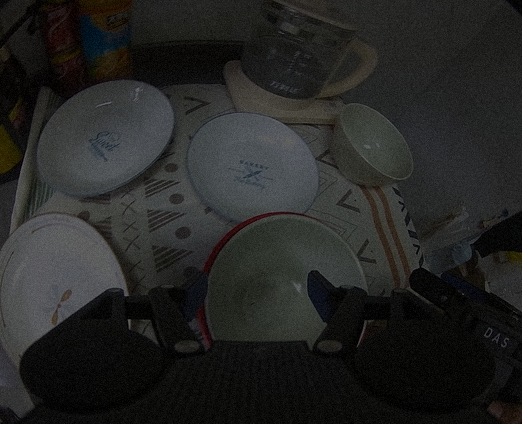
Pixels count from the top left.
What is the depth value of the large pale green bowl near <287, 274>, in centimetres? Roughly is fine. Roughly 25 centimetres.
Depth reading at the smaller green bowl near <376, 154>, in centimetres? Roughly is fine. Roughly 39 centimetres.
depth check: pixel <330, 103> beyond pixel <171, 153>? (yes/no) Yes.
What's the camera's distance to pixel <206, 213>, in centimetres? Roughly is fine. Roughly 28 centimetres.
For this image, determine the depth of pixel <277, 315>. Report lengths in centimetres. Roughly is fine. Roughly 24 centimetres.
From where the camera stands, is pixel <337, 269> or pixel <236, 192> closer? Pixel <337, 269>.
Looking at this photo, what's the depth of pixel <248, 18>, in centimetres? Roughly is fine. Roughly 34 centimetres.
